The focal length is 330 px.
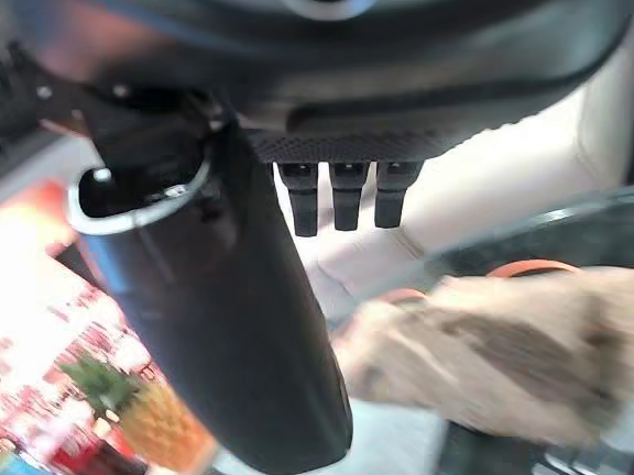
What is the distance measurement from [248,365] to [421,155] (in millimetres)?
60

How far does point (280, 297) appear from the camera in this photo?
67 mm

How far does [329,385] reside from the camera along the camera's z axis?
0.271ft

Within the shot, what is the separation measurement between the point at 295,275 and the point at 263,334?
0.014 metres

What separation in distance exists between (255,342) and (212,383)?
1.4 cm

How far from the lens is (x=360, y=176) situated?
0.135 metres

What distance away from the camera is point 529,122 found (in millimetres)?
472

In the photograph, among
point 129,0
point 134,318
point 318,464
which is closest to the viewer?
point 129,0

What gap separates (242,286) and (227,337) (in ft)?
0.037

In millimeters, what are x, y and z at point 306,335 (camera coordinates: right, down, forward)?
(-2, 22, 74)

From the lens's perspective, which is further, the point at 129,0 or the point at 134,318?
the point at 134,318

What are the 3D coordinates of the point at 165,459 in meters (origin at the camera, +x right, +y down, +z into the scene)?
(-0.188, 0.276, 0.398)

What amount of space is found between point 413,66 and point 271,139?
3.3cm

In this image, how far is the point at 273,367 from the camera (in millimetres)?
70

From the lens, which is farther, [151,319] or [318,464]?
[318,464]

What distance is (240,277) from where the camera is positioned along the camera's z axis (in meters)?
0.060

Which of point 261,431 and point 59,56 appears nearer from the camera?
point 59,56

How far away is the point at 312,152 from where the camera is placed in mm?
76

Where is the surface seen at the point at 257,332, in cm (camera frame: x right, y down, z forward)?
(-1.2, 1.9, 6.5)

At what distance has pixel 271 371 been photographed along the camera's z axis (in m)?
0.070

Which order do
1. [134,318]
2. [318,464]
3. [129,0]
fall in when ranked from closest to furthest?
1. [129,0]
2. [134,318]
3. [318,464]

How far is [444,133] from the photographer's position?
2.41 inches

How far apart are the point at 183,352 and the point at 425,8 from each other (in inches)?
2.72
